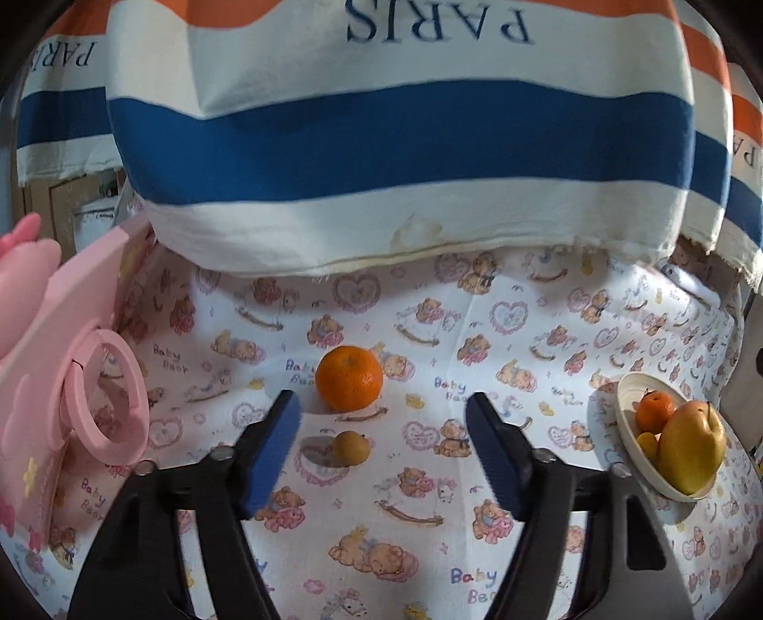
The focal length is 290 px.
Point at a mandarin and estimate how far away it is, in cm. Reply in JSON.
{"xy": [348, 375], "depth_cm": 19.9}
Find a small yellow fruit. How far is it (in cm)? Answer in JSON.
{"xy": [351, 449], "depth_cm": 16.8}
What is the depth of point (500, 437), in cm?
8.1
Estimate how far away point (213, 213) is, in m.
0.120
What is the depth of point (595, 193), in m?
0.138
